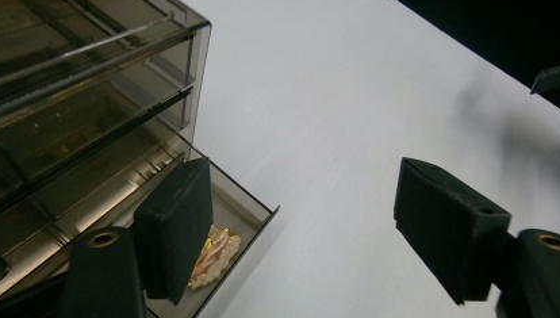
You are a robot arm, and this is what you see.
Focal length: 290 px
how far away is the pulled-out bottom drawer at column 245, row 210 from the camera in this shot
Answer in centimetres. Answer in JSON.
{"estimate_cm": 18.3}
please estimate depth for the spot at pixel column 482, row 161
Answer in centimetres. Answer in JSON.
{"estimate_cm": 31.4}
How far off is the spot at pixel column 338, row 22 from whoever took this picture, in centimetres? Answer in JSON.
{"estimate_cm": 38.3}
I'm checking: the spot at pixel column 106, row 61 further than 15 centimetres from the camera? Answer in JSON.
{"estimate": false}
How far off is the spot at pixel column 321, row 218 from whoever took this picture, in centimetres? Answer in JSON.
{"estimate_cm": 21.2}
